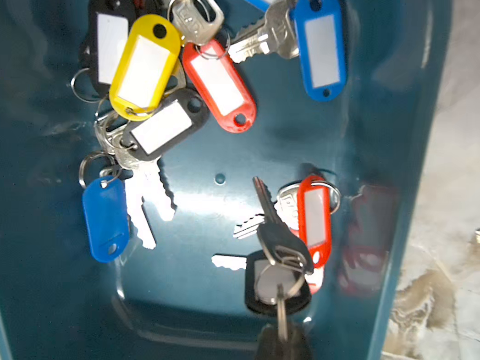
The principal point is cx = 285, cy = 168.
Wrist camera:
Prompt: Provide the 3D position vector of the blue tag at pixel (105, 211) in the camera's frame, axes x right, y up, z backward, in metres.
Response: (-0.097, -0.022, -0.167)

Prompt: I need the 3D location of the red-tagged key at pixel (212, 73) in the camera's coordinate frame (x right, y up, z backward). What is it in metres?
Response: (-0.035, 0.043, -0.153)

